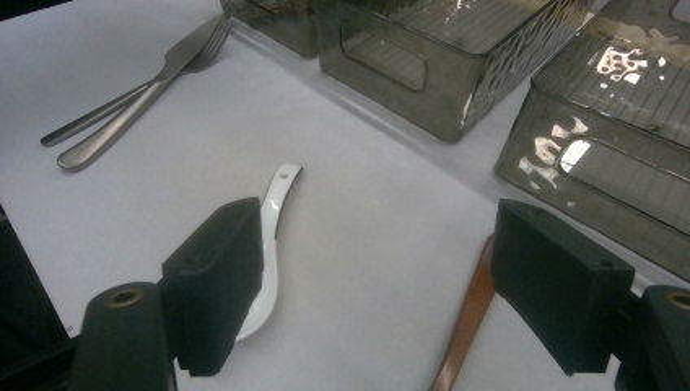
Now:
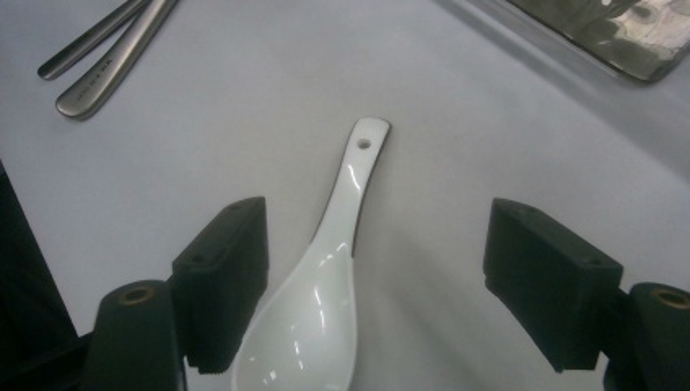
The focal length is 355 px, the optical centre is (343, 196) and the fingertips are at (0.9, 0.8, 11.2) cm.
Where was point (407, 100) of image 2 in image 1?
[313, 154]
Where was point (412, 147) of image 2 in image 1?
[316, 180]
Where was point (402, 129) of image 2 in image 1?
[309, 171]
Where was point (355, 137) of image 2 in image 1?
[278, 173]
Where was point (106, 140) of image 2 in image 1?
[94, 184]
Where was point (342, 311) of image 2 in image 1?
[268, 276]
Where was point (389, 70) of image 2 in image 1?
[302, 138]
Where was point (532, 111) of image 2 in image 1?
[391, 159]
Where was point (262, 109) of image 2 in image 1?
[215, 162]
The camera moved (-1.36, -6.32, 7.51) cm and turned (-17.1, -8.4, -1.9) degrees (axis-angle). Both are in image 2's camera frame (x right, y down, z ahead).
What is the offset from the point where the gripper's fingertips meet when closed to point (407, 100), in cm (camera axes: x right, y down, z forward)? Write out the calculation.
Match in image 1: (313, 154)
Lens distortion: small
With the camera's turn undone = (313, 154) rotated by (17.1, 8.4, 1.9) degrees = (369, 39)
Disparity in y = 39 - 100 = -61 px
Pixels from centre = 39 - 196 = -157 px
Depth = (focal length · move down - pixels from centre · move ahead) / disparity = (355 · (-6.32) - (-157) · 7.51) / (-61) = (-2243.6 - (-1179.07)) / (-61) = -1064.53 / (-61) = 17.5 cm
Right of the camera = (x - centre x) · depth / focal length = (407 - 343) · 17.5 / 355 = 3.2 cm
Down from the camera = (y - centre y) · depth / focal length = (100 - 196) · 17.5 / 355 = -4.7 cm
From the fingertips = (right, down, depth) - fingertips = (3.2, -4.7, 17.5) - (0.9, 0.8, 11.2) = (2.3, -5.5, 6.3) cm
Between the fingers? no
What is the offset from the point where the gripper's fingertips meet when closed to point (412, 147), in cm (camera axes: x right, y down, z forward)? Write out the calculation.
Match in image 1: (316, 180)
Lens distortion: small
With the camera's turn undone = (316, 180) rotated by (17.1, 8.4, 1.9) degrees = (371, 69)
Disparity in y = 69 - 147 = -78 px
Pixels from centre = 69 - 196 = -127 px
Depth = (focal length · move down - pixels from centre · move ahead) / disparity = (355 · (-6.32) - (-127) · 7.51) / (-78) = (-2243.6 - (-953.77)) / (-78) = -1289.83 / (-78) = 16.5 cm
Right of the camera = (x - centre x) · depth / focal length = (412 - 343) · 16.5 / 355 = 3.2 cm
Down from the camera = (y - centre y) · depth / focal length = (147 - 196) · 16.5 / 355 = -2.3 cm
From the fingertips = (right, down, depth) - fingertips = (3.2, -2.3, 16.5) - (0.9, 0.8, 11.2) = (2.3, -3.1, 5.3) cm
Between the fingers? no
